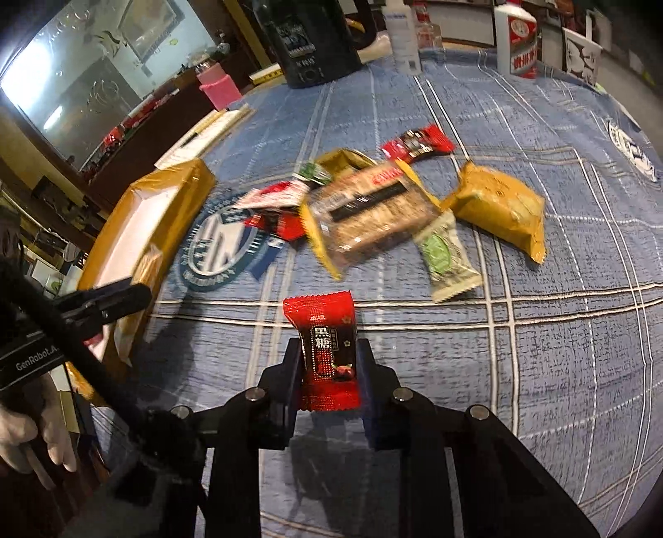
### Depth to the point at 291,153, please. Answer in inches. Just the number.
10.4

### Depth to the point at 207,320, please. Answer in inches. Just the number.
7.6

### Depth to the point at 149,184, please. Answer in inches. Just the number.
13.0

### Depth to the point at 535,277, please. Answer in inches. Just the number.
5.1

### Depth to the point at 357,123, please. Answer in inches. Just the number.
10.2

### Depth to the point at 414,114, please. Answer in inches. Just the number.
9.4

